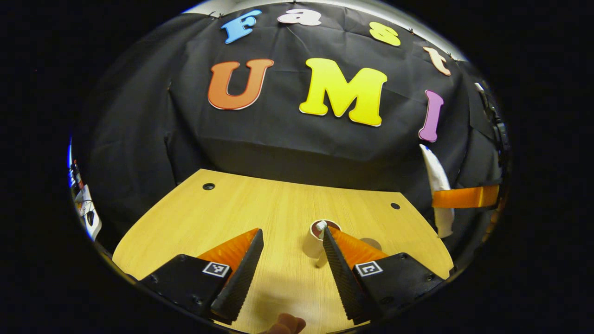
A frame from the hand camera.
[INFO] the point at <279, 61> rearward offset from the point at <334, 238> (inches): 13.5
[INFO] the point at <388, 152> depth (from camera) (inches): 22.3
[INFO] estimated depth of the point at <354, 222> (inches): 18.2
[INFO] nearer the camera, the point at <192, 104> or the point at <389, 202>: point at <192, 104>
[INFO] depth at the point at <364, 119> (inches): 20.6
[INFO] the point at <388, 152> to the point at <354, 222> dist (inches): 14.9
